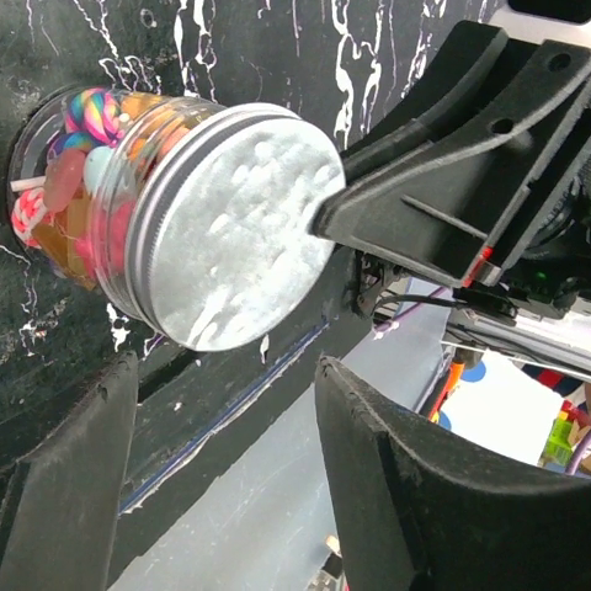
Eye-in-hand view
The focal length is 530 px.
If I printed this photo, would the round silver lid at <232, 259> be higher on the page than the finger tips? Yes.
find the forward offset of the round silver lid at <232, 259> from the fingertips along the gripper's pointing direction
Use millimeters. Roughly 36 millimeters.
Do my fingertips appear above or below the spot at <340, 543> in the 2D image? Above.
